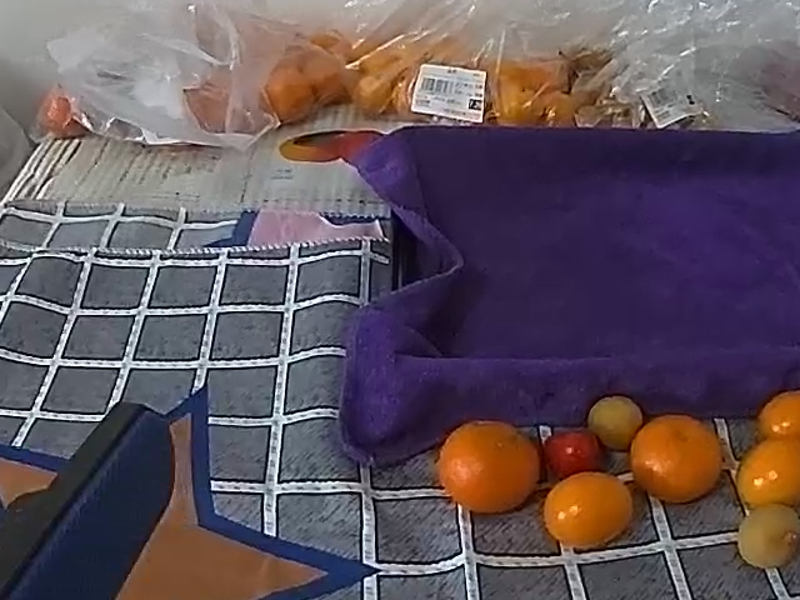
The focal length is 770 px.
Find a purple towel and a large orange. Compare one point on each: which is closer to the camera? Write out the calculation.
Purple towel: at (700, 273), depth ≈ 43.2 cm
Large orange: at (485, 459), depth ≈ 29.4 cm
Comparison: 29.4 < 43.2
Closer: large orange
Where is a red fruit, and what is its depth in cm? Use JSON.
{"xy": [569, 454], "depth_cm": 31.2}
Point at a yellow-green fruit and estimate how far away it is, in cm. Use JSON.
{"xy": [770, 533], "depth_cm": 27.4}
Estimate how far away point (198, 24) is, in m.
0.412
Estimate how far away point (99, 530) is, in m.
0.081
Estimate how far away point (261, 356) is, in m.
0.364
